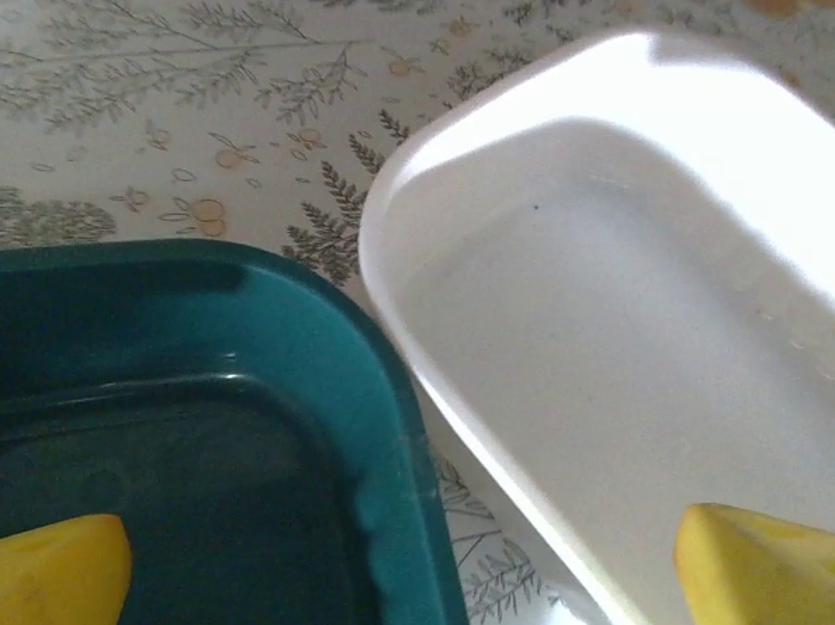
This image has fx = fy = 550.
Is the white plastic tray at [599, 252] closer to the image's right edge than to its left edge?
Yes.
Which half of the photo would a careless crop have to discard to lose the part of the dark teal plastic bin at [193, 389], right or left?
Left.
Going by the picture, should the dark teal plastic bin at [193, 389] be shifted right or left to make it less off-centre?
Right.
